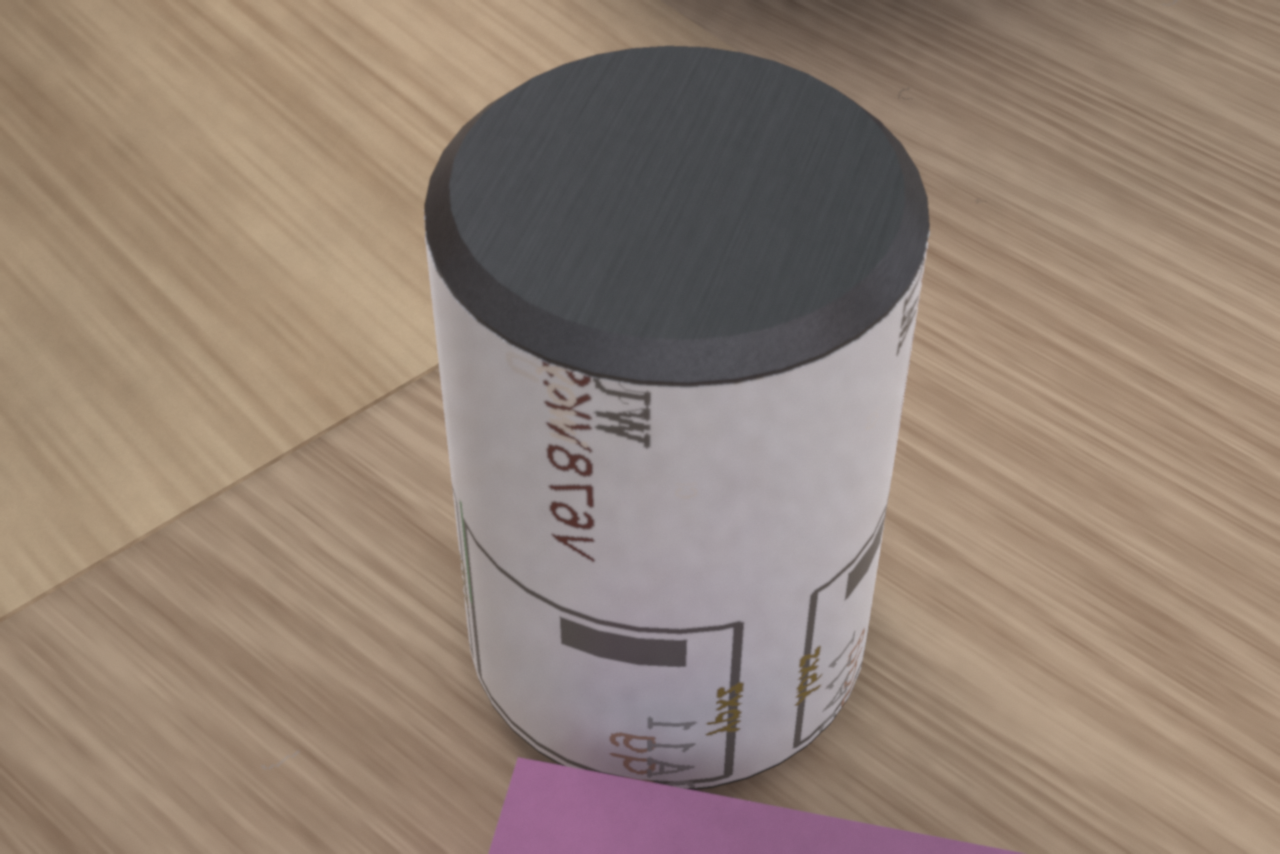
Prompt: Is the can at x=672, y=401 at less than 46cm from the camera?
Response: Yes.

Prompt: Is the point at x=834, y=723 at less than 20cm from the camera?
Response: No.

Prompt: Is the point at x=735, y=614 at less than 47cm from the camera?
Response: Yes.

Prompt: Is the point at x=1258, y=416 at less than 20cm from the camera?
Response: No.

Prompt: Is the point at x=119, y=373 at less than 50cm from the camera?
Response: Yes.

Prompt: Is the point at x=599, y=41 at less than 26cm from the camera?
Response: No.

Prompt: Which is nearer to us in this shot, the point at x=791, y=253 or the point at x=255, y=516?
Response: The point at x=791, y=253.

